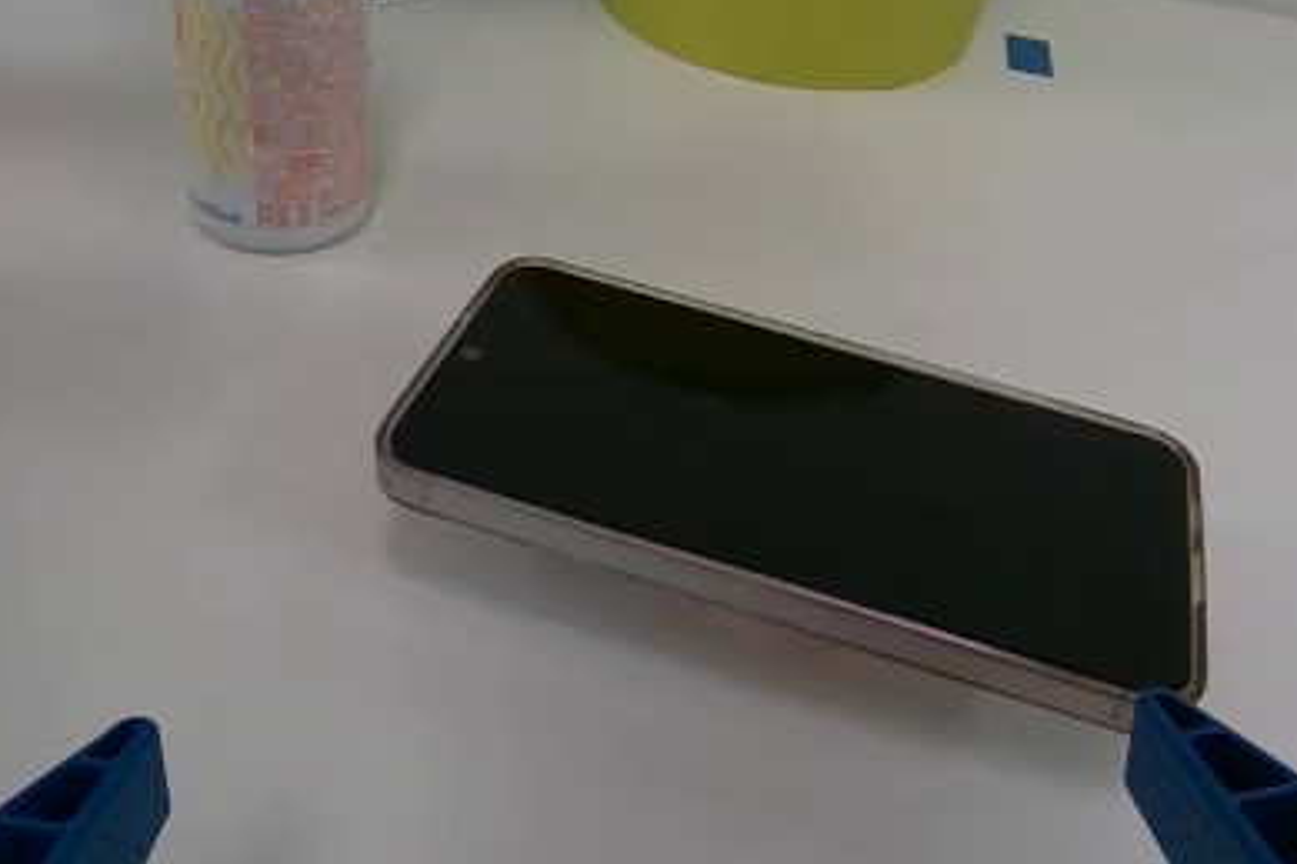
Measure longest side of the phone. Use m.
0.161

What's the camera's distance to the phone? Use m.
0.256

